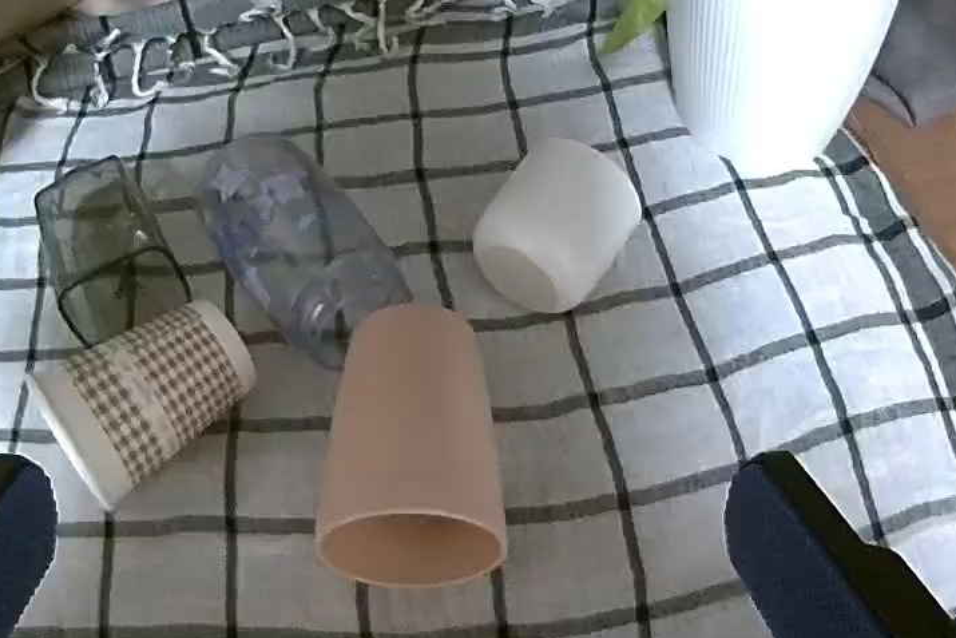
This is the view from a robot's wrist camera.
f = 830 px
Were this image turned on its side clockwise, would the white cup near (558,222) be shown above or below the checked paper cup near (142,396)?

Below

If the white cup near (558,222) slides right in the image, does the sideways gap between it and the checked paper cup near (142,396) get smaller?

No

